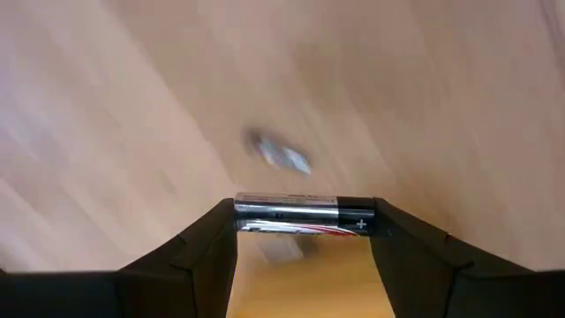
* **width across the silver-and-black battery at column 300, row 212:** 1.3 centimeters
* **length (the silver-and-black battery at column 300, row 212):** 4.7 centimeters
